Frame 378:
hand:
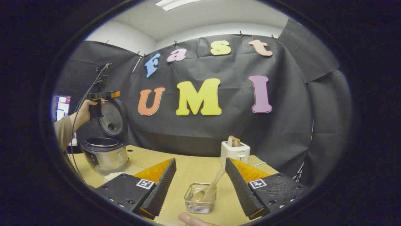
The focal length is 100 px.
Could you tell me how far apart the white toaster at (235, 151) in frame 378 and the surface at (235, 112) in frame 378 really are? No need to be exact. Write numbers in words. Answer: Thirty-one centimetres
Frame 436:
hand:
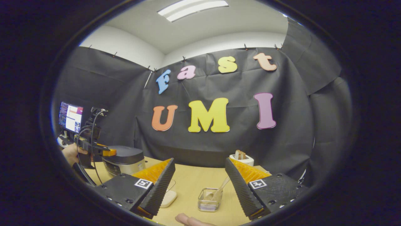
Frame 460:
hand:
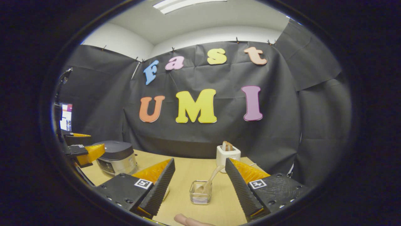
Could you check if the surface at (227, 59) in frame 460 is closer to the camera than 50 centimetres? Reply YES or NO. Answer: NO
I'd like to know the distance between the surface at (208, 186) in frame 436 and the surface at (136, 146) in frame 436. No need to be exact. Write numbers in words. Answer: One hundred two centimetres
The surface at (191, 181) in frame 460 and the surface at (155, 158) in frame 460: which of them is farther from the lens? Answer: The surface at (155, 158) in frame 460
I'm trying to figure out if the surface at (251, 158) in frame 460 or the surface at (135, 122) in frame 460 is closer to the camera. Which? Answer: The surface at (251, 158) in frame 460
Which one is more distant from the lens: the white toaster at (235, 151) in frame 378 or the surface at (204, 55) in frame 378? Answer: The surface at (204, 55) in frame 378
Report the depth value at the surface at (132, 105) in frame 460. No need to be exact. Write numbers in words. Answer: One hundred three centimetres
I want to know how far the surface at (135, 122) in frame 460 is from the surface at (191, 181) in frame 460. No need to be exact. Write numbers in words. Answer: Ninety-one centimetres
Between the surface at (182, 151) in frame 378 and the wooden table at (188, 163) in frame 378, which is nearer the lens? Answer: The wooden table at (188, 163) in frame 378
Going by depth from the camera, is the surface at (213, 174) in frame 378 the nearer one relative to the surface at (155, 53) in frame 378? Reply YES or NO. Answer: YES
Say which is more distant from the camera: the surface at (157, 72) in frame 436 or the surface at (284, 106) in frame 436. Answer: The surface at (157, 72) in frame 436
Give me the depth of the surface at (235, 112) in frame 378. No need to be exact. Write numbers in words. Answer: Sixty-three centimetres
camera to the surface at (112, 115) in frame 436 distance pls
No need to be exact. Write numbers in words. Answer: Ninety-seven centimetres
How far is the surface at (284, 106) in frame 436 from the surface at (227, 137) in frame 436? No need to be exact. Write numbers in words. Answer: Fifty-three centimetres
